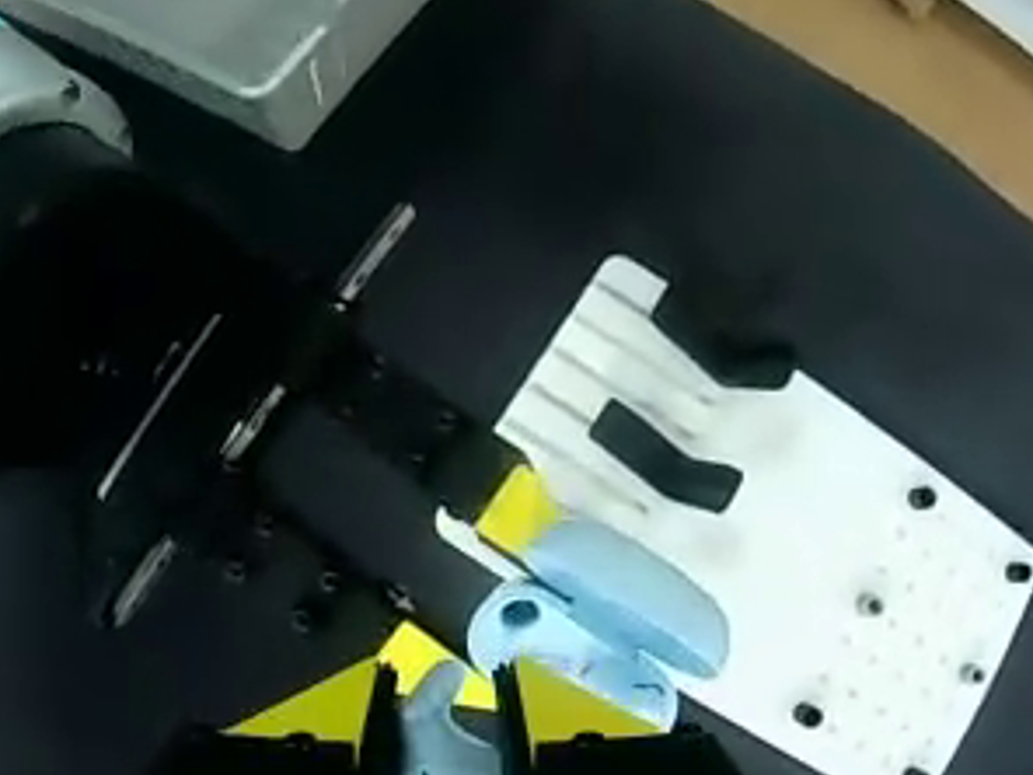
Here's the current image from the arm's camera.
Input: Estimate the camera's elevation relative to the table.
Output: About 33.4 cm.
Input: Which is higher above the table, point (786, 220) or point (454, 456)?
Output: Point (454, 456).
